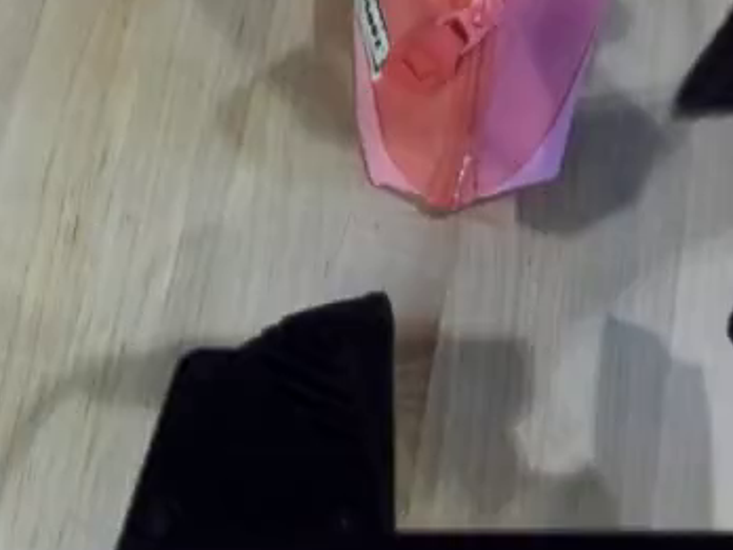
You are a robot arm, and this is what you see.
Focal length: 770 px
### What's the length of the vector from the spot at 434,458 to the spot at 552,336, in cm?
about 6.6 cm

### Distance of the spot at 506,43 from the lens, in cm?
about 23.1 cm

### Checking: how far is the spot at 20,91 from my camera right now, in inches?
about 12.2 in

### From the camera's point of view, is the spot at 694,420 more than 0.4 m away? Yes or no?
no

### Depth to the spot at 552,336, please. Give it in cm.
about 29.9 cm

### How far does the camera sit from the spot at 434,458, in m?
about 0.290 m

